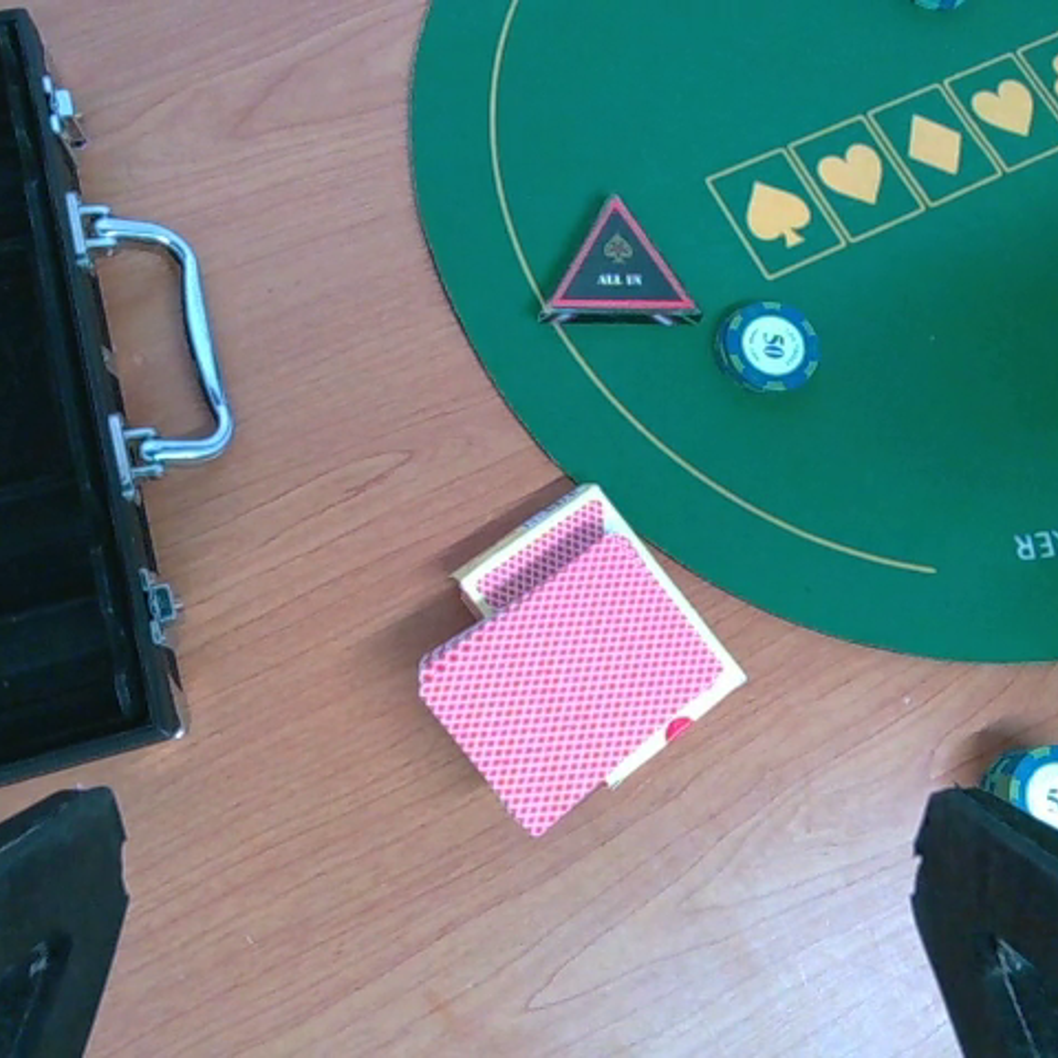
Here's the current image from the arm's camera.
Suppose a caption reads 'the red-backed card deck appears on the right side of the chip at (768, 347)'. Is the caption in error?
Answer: yes
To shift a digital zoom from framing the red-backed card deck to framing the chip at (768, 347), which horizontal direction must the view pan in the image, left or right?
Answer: right
